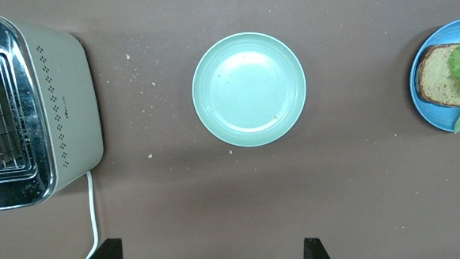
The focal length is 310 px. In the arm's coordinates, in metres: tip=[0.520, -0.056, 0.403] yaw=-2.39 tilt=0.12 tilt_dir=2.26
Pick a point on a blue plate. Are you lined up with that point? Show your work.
Blue plate: at (249, 89)
Spot straight below the gripper: (229, 117)
Error right in the picture ≈ 0.036 m
Error up in the picture ≈ 0.051 m
Picture right, in the arm's axes = (cos(yaw), sin(yaw)) = (cos(-2.39), sin(-2.39)) = (-0.731, -0.683)
Picture up, in the arm's axes = (-sin(yaw), cos(yaw)) = (0.683, -0.731)
Move = error right × picture right + error up × picture up = 0.036 × (-0.731, -0.683) + 0.051 × (0.683, -0.731) = (0.009, -0.062) m
Goal = tip + move = (0.520, -0.056) + (0.009, -0.062) = (0.529, -0.118) m
Distance to move = √(0.009² + (-0.062)²) = 0.063 m
Lined up (within 0.02 m)? 0.063 ≥ 0.02, so no
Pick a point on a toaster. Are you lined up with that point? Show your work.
Toaster: at (39, 136)
Spot straight below the gripper: (229, 117)
Error right in the picture ≈ -0.237 m
Error up in the picture ≈ 0.010 m (measured in the arm's xy plane; from this camera angle, the point appears below the landing spot)
Picture right, in the arm's axes = (cos(yaw), sin(yaw)) = (cos(-2.39), sin(-2.39)) = (-0.731, -0.683)
Picture up, in the arm's axes = (-sin(yaw), cos(yaw)) = (0.683, -0.731)
Move = error right × picture right + error up × picture up = -0.237 × (-0.731, -0.683) + 0.010 × (0.683, -0.731) = (0.180, 0.155) m
Goal = tip + move = (0.520, -0.056) + (0.180, 0.155) = (0.700, 0.099) m
Distance to move = √(0.180² + 0.155²) = 0.238 m
Lined up (within 0.02 m)? 0.238 ≥ 0.02, so no
